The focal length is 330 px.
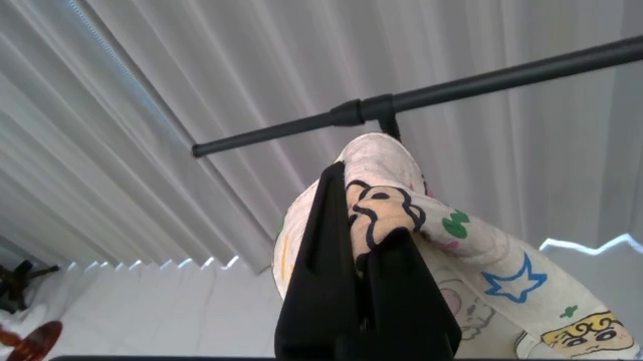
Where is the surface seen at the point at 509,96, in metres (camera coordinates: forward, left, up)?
(0.947, -0.565, 0.256)

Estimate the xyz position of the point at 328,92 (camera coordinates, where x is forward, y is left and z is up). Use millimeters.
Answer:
(1090, -36, 304)

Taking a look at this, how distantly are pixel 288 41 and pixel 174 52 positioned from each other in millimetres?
417

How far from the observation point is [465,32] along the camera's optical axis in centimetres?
87.0

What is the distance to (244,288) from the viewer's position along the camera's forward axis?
179.7 centimetres

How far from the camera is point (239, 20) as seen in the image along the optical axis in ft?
3.253

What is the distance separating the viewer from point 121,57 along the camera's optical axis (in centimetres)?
117.0

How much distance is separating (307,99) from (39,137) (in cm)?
141.4

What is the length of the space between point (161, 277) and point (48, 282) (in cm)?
132.3

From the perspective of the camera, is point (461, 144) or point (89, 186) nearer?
point (461, 144)

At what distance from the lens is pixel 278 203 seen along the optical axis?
4.872 ft

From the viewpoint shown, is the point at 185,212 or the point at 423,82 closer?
the point at 423,82

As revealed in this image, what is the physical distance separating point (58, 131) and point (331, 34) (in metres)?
1.399

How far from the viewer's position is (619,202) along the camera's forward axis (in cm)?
108.9

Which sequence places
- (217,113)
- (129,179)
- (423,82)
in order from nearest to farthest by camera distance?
(423,82) < (217,113) < (129,179)

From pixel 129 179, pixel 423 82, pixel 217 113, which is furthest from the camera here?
pixel 129 179

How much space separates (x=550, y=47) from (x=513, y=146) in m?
0.319

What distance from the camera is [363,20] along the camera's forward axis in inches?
35.81

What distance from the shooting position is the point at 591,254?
1231 mm

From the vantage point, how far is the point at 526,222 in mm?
1241

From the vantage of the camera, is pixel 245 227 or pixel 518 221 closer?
pixel 518 221

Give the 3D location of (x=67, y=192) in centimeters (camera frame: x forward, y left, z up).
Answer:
(189.5, 145.5, -4.8)

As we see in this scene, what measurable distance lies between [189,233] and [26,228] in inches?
61.04
